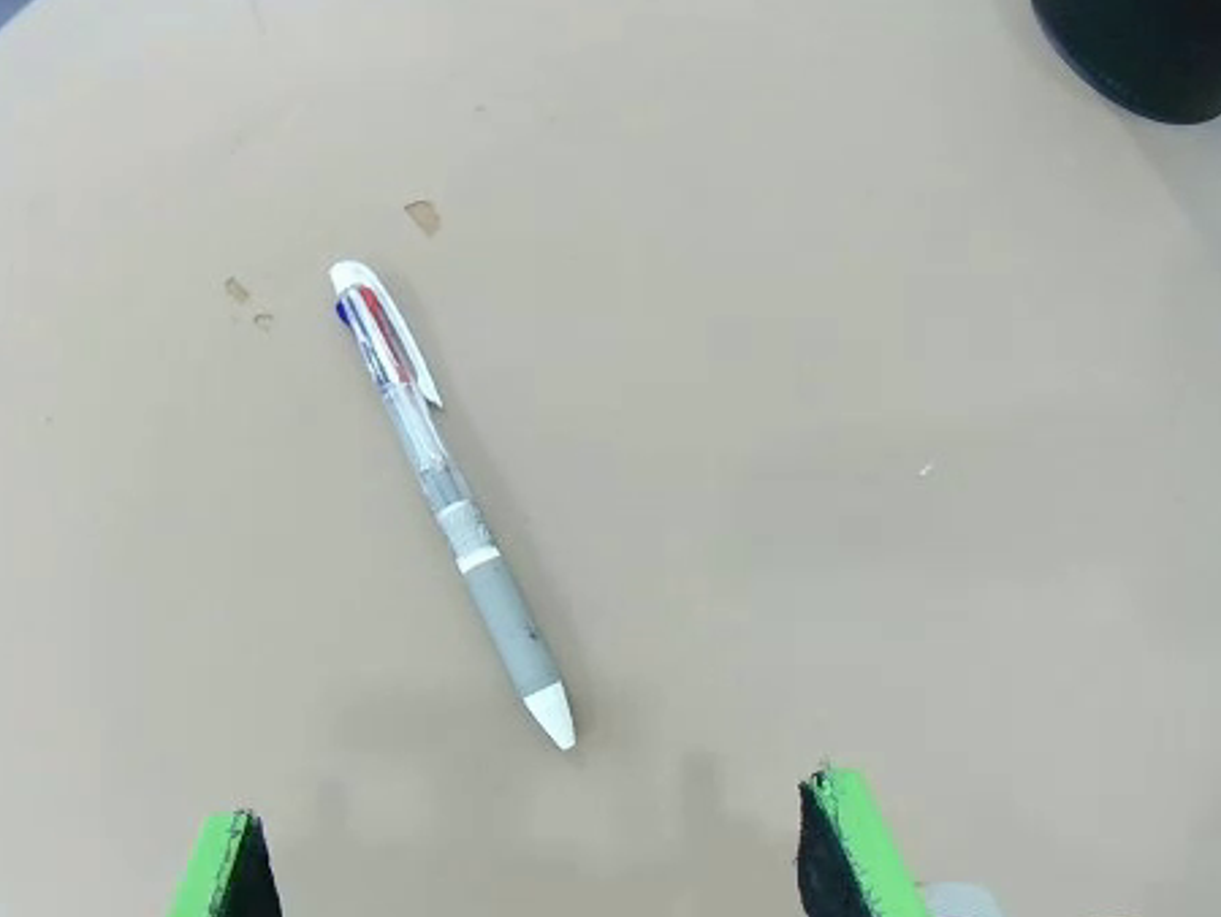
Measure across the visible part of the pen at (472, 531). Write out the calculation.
Real span ≈ 14.3 cm
Opposite edges: (346, 260), (573, 747)
Span in the image = √((573 − 346)² + (747 − 260)²) = 537 px
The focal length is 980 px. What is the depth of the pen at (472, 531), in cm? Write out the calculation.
Distance = focal length × real span ÷ span in the image = 980 × 14.3 ÷ 537 = 26.1 cm
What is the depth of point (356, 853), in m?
0.251
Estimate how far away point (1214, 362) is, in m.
0.223
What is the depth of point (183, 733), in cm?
26.2
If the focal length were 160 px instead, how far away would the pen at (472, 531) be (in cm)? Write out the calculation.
Distance = focal length × real span ÷ span in the image = 160 × 14.3 ÷ 537 = 4.3 cm
